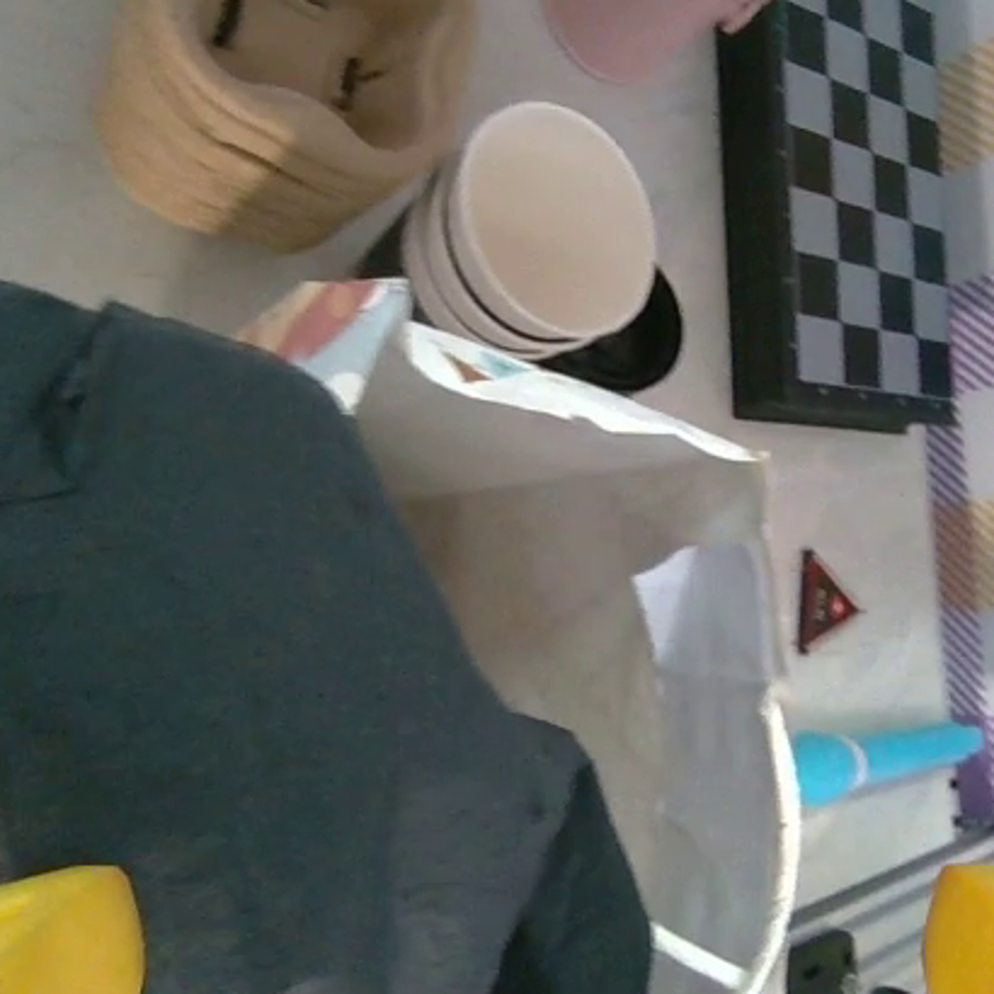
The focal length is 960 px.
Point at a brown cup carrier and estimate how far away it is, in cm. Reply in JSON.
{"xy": [272, 105], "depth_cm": 29.9}
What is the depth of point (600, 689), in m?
0.29
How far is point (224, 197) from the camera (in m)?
0.35
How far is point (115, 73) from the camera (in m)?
0.33
